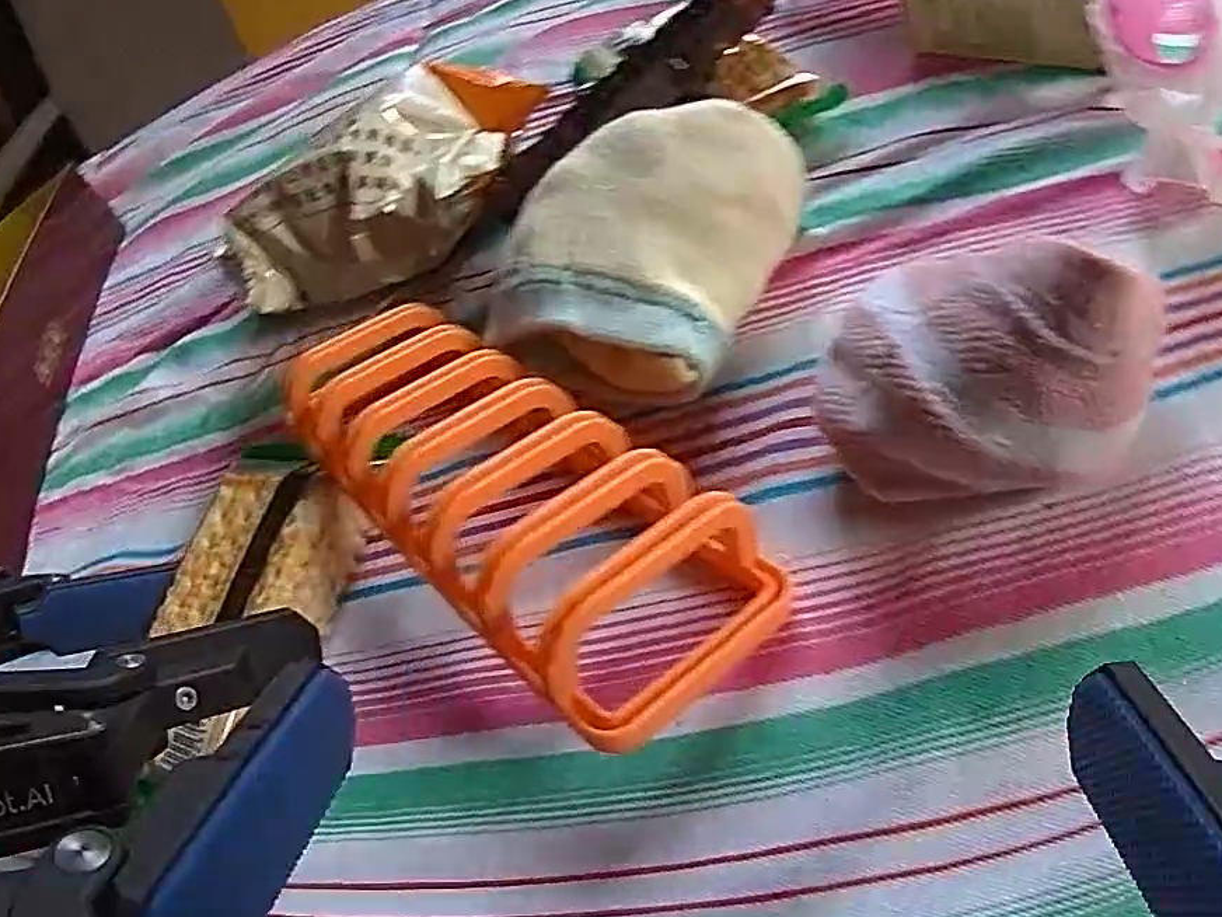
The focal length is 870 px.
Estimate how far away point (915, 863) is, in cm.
12.4
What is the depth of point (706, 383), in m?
0.18
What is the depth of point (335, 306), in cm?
27.6
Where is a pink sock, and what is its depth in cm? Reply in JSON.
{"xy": [1004, 368], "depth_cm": 13.1}
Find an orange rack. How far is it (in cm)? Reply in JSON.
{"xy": [404, 368], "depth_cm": 19.5}
